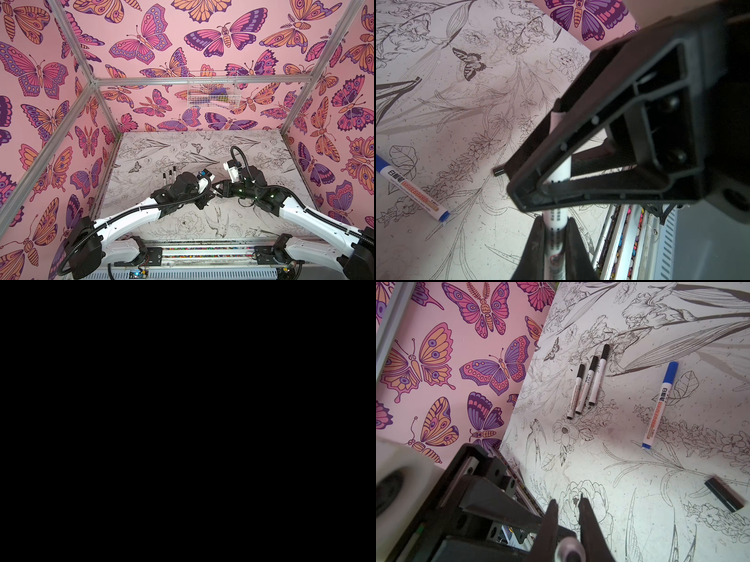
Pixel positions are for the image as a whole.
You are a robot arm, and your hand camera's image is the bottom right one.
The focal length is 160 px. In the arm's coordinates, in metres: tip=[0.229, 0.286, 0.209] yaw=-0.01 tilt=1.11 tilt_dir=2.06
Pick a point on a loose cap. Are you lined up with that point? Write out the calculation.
Loose cap: at (723, 498)
Going straight down, the gripper lands at: (662, 501)
Error right in the image ≈ 0.066 m
Error up in the image ≈ 0.004 m
Image right, in the arm's axes = (cos(yaw), sin(yaw)) = (cos(-0.01), sin(-0.01)) = (1.000, -0.010)
Image up, in the arm's axes = (-sin(yaw), cos(yaw)) = (0.010, 1.000)
Move = error right × image right + error up × image up = 0.066 × (1.000, -0.010) + 0.004 × (0.010, 1.000) = (0.066, 0.003) m
New position = tip + move = (0.229, 0.286) + (0.066, 0.003) = (0.295, 0.289) m
Length of the move = √(0.066² + 0.003²) = 0.066 m
Lined up (within 0.02 m)? 0.066 ≥ 0.02, so no
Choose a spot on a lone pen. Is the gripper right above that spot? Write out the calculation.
Lone pen: at (660, 406)
Going straight down, the gripper lands at: (662, 501)
Error right in the image ≈ 0.032 m
Error up in the image ≈ 0.125 m
Image right, in the arm's axes = (cos(yaw), sin(yaw)) = (cos(-0.01), sin(-0.01)) = (1.000, -0.010)
Image up, in the arm's axes = (-sin(yaw), cos(yaw)) = (0.010, 1.000)
Move = error right × image right + error up × image up = 0.032 × (1.000, -0.010) + 0.125 × (0.010, 1.000) = (0.033, 0.125) m
New position = tip + move = (0.229, 0.286) + (0.033, 0.125) = (0.262, 0.411) m
Length of the move = √(0.033² + 0.125²) = 0.129 m
Lined up (within 0.02 m)? 0.129 ≥ 0.02, so no
